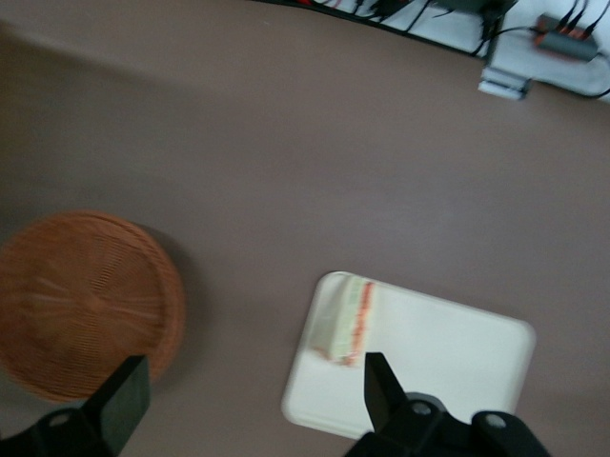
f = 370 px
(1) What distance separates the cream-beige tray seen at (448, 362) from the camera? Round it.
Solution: 63 centimetres.
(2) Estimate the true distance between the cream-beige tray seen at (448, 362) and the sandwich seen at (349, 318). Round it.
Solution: 19 centimetres.
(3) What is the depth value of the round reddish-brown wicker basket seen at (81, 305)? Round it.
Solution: 58 centimetres.
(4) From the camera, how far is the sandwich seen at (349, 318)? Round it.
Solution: 62 centimetres.
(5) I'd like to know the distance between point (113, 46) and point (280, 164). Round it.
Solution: 32 centimetres.
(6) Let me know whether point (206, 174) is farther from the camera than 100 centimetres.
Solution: No.
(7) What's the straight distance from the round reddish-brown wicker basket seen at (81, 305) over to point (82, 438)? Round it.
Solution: 59 centimetres.
